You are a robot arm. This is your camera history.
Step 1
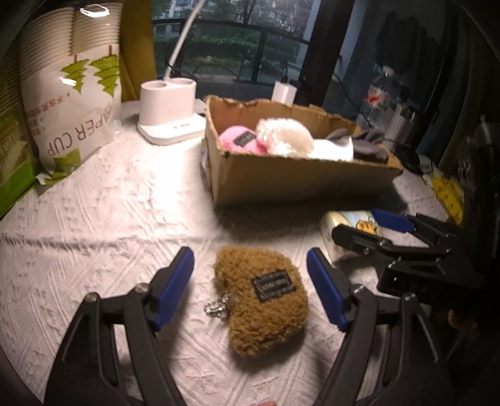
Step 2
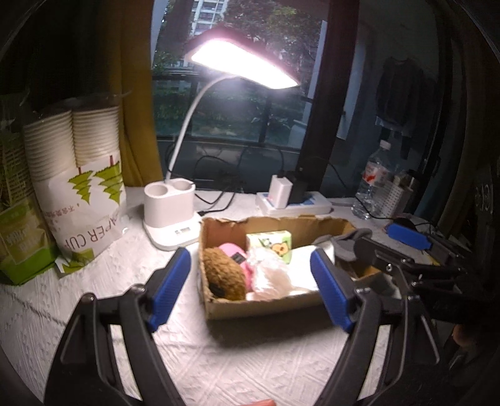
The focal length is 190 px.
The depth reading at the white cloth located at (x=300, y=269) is 240 mm.
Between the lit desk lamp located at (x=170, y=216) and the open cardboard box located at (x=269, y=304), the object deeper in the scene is the lit desk lamp.
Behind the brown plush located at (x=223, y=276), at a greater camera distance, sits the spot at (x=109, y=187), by 39 mm.
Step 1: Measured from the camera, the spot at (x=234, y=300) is 101 mm away.
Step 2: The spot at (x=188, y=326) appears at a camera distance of 175 mm.
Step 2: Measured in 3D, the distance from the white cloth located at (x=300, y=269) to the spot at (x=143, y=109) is 378 mm.
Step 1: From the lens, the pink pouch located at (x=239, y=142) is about 199 mm away.
